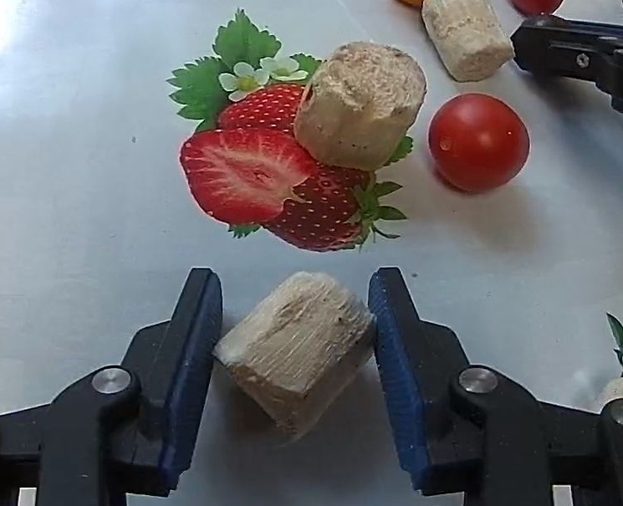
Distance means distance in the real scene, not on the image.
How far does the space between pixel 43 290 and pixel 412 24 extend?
6.66 inches

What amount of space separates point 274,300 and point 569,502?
0.111 meters

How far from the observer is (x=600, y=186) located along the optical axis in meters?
0.182

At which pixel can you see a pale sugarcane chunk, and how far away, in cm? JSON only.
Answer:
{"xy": [295, 350], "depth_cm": 10.5}

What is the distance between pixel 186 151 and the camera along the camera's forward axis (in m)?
0.150

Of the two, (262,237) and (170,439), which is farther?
(262,237)

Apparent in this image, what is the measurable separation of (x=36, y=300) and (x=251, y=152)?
0.254ft

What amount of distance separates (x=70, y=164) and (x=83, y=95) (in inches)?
1.03

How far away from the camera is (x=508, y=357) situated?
0.146 metres

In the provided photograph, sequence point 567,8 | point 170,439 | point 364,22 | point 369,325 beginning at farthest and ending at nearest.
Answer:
1. point 567,8
2. point 364,22
3. point 369,325
4. point 170,439

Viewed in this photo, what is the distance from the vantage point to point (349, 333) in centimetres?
11.0

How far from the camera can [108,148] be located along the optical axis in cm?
14.4

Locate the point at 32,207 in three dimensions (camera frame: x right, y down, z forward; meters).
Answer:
(-0.080, -0.010, 0.132)

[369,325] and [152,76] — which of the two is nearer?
[369,325]

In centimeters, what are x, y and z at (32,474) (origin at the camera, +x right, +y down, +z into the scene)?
(-4.3, 3.8, 6.8)

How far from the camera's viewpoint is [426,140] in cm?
17.1

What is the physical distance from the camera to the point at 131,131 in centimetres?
14.8

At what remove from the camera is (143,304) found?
13.0 centimetres
